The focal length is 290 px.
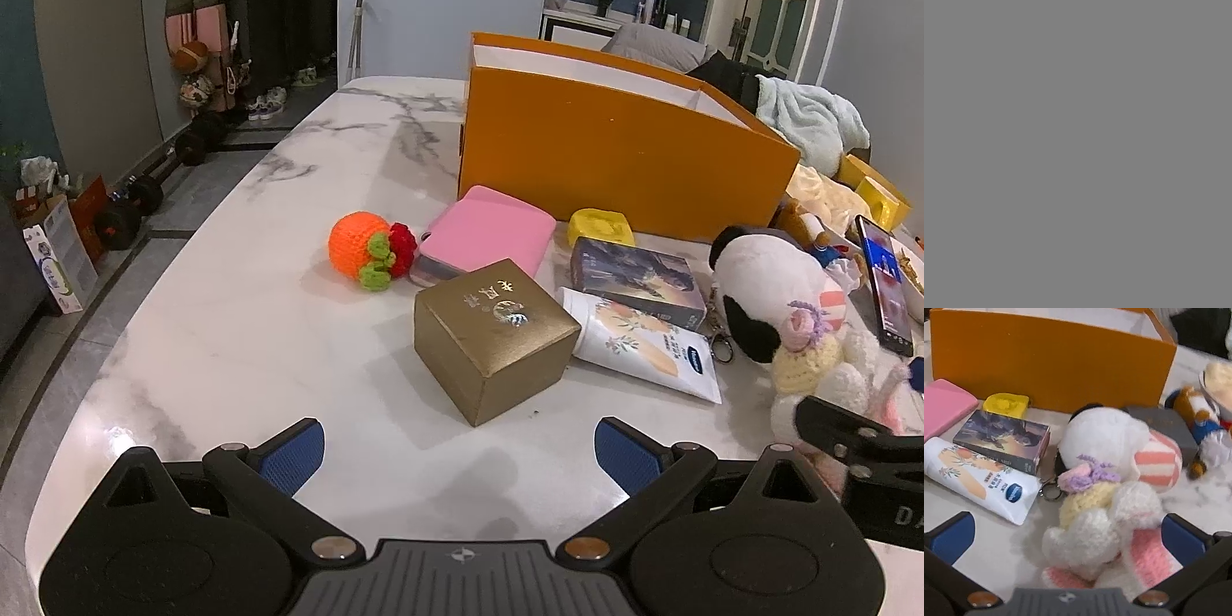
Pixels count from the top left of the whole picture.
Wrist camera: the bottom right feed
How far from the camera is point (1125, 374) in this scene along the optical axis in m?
0.32

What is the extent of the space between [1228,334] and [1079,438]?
2.406 ft

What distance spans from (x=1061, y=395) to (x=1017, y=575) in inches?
8.67

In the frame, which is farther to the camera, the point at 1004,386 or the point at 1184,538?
the point at 1004,386

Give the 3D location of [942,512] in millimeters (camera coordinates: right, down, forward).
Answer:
(-116, 45, 229)

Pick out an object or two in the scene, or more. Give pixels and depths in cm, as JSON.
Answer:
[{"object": "panda plush", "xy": [1105, 433], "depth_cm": 23.8}, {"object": "open orange box", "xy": [1051, 363], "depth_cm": 31.7}, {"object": "marble table", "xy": [1222, 491], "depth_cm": 30.5}]

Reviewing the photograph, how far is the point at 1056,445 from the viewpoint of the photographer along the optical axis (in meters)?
0.32

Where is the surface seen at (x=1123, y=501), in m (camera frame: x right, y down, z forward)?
(0.028, 0.024, 0.172)

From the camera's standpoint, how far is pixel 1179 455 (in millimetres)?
244

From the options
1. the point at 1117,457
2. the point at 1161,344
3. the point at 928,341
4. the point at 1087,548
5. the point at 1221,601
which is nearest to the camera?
the point at 1221,601

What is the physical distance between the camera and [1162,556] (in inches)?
6.32

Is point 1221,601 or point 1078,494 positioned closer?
point 1221,601

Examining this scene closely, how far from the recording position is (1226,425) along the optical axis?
0.32m

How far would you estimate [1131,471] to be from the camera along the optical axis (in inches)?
9.15

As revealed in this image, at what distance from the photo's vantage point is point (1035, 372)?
0.33 metres

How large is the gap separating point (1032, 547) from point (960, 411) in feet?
0.60

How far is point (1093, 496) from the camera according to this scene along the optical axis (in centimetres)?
19.3

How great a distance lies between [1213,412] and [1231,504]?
11.5 centimetres
